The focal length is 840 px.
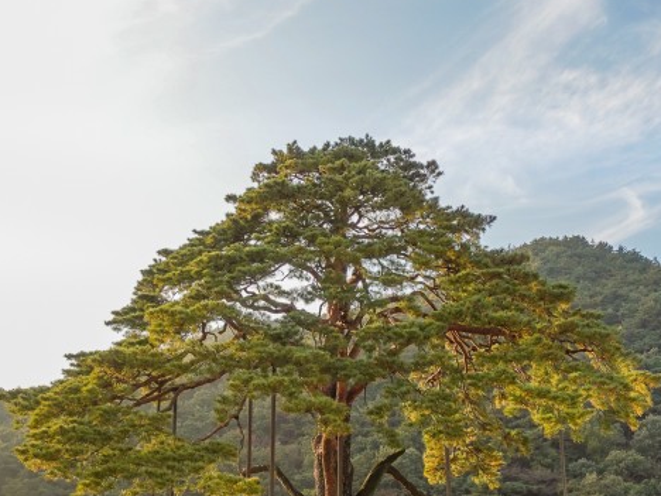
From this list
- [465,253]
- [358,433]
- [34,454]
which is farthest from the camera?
[358,433]

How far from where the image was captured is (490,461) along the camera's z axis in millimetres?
19713

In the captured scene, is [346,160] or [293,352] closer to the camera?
[293,352]

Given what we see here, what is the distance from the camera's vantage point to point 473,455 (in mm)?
19705

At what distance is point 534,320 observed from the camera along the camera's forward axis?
16.5 meters

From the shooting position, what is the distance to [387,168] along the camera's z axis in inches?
793

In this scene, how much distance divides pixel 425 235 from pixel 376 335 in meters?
2.90

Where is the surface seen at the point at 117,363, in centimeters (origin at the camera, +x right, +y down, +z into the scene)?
(-407, 225, 1631)

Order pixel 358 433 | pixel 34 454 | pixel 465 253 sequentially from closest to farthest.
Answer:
pixel 34 454 → pixel 465 253 → pixel 358 433

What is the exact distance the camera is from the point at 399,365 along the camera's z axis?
53.0 feet

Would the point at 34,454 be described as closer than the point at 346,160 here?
Yes

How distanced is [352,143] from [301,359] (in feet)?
23.3

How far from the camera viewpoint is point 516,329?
1685 cm

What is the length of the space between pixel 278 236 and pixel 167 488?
5655 mm

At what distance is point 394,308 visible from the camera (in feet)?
59.2

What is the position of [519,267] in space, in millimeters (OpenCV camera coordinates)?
(4151, 443, 18262)

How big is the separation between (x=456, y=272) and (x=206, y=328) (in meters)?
5.63

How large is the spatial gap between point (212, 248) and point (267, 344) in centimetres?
395

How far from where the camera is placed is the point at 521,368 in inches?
716

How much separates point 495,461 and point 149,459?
873 centimetres

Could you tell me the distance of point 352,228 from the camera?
1932cm

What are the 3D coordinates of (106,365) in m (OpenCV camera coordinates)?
(-4.27, 2.27, 16.24)

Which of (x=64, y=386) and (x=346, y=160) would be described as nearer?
(x=64, y=386)
